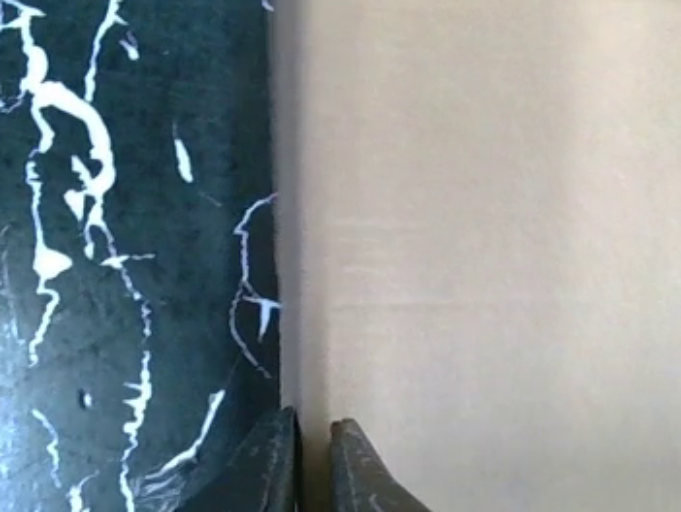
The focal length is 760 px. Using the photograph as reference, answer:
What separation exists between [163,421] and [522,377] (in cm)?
9.0

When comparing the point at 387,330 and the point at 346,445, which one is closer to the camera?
the point at 346,445

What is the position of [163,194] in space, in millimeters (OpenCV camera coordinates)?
(-42, -14, 182)

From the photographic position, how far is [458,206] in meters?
0.188

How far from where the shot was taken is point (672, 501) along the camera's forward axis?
0.191 m

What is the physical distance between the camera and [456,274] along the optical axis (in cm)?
18.7

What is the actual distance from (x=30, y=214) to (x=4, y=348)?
32 millimetres

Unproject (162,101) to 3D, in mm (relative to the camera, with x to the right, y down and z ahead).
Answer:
(-42, -36, 182)

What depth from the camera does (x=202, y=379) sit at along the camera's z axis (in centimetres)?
18.2

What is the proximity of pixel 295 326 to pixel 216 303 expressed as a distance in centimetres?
2.0

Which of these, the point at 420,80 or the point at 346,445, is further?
the point at 420,80

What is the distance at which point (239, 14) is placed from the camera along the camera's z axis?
0.187 metres

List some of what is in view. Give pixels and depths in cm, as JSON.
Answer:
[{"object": "paper box", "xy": [616, 255], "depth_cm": 19.3}]

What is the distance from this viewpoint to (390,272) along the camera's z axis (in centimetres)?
18.5

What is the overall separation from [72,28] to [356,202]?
77 millimetres

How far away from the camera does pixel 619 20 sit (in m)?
0.194

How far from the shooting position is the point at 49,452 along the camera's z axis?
175mm
